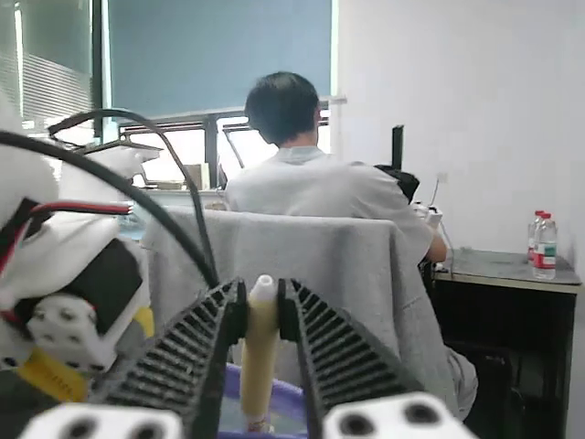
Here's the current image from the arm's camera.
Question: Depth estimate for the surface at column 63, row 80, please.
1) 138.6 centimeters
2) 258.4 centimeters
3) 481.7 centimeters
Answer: 2) 258.4 centimeters

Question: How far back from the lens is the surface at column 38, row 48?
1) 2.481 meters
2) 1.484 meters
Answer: 1) 2.481 meters

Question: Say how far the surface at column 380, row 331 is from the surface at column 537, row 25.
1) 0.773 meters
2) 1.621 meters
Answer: 2) 1.621 meters

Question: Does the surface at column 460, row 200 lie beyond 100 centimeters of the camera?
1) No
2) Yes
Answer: 2) Yes

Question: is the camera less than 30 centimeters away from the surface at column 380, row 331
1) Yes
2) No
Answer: 2) No

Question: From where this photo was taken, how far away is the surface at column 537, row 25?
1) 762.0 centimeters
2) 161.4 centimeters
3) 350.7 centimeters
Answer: 2) 161.4 centimeters

